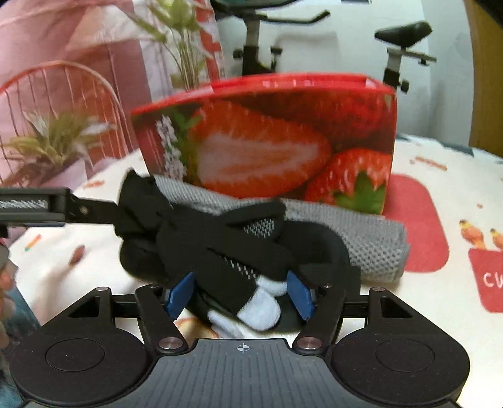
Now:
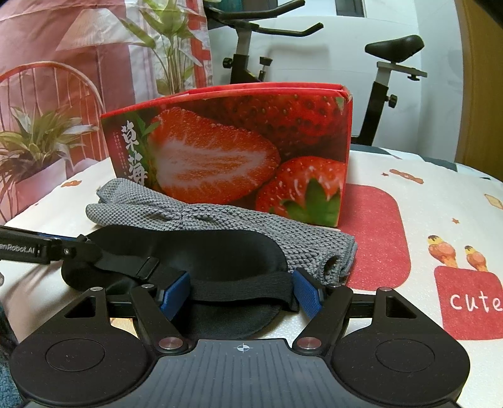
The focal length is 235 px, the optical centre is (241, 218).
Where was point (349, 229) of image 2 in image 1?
[391, 216]
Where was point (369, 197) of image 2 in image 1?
[403, 185]
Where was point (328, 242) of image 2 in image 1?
[384, 230]
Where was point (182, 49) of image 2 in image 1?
[193, 42]
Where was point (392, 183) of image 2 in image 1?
[421, 170]
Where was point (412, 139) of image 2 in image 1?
[424, 123]
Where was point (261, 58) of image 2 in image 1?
[271, 48]
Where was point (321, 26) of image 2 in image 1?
[328, 12]
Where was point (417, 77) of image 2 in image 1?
[427, 63]
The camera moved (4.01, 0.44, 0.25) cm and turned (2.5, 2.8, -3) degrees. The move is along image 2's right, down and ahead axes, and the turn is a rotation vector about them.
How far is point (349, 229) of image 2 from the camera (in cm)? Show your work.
Same point in image 1: (391, 216)
Lens distortion: too large to triangulate
Depth ≈ 20.9 cm
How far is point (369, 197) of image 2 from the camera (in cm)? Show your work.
Same point in image 1: (403, 185)
Lens distortion: too large to triangulate
Depth ≈ 25.3 cm
